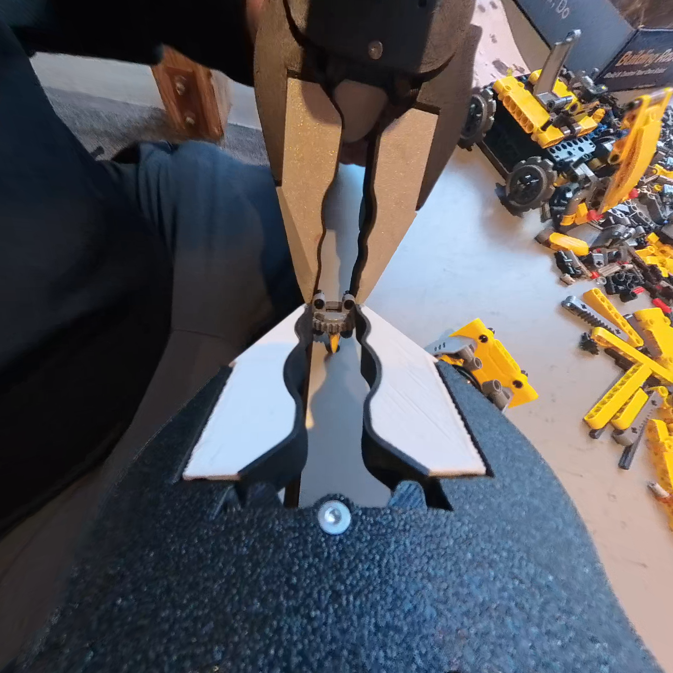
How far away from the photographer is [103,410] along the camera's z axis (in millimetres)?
193

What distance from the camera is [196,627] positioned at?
0.040 metres

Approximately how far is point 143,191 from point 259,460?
0.347 metres

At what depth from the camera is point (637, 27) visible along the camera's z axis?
11.93 inches

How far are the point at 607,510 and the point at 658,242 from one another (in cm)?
25.8

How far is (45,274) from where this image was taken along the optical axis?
14.7cm

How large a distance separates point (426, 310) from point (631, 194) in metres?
0.225

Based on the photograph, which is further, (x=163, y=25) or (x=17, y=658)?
(x=163, y=25)

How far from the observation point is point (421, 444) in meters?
0.069

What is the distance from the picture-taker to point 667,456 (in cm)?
19.4

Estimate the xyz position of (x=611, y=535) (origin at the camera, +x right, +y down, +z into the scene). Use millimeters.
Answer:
(174, 126, 179)

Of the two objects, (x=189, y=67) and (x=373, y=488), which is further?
(x=189, y=67)

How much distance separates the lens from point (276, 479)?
0.069 meters

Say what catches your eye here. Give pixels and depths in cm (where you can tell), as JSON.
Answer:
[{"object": "dark box", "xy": [586, 37]}, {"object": "yellow wheeled model", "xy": [546, 127], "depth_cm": 22.8}]

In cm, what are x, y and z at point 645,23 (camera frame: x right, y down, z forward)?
(34.1, -34.6, 31.2)

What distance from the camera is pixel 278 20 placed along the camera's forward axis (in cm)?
10.9

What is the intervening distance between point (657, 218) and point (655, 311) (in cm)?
11.9

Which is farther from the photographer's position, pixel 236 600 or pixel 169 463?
pixel 169 463
